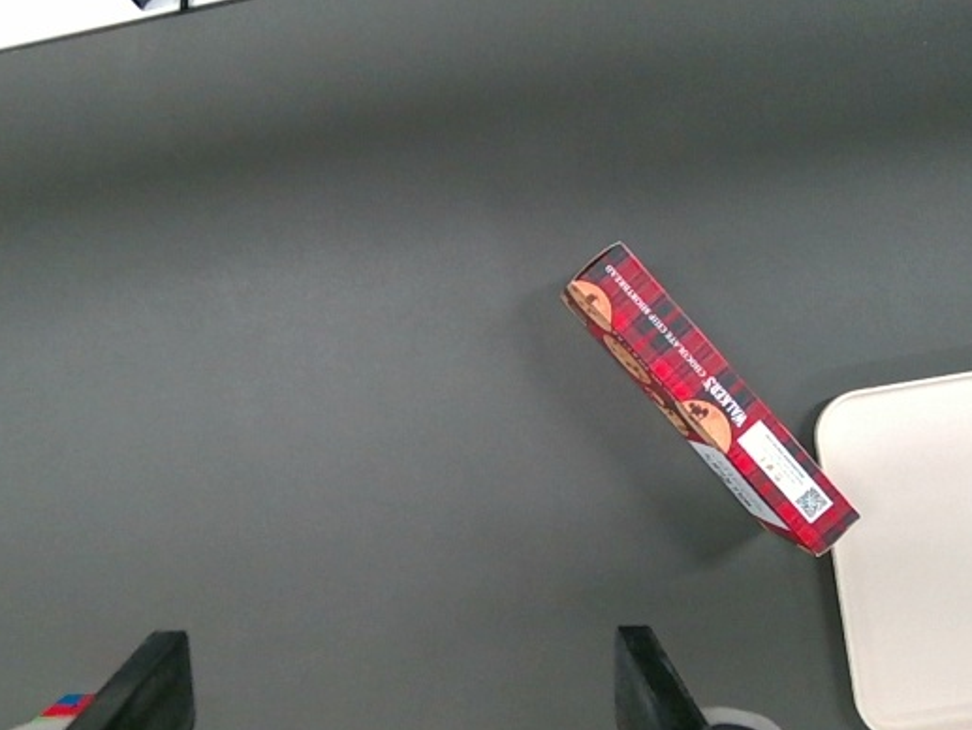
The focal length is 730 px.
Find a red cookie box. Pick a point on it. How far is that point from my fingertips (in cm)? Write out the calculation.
Where the fingertips would meet: pixel (396, 631), depth ≈ 16.3 cm
Red cookie box: pixel (709, 397), depth ≈ 45.2 cm
Ahead = object depth − fingertip depth = 45.2 − 16.3 = 28.9 cm
Right of the fingertips ≈ 17.3 cm
Down from the fingertips ≈ -5.2 cm
Total distance = √(ahead² + right² + down²) = √(28.9² + 17.3² + (-5.2)²) = 34.1 cm
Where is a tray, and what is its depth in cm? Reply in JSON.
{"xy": [954, 559], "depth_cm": 54.4}
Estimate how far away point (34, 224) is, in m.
0.560
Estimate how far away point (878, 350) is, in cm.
54.5
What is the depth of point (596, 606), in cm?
55.6
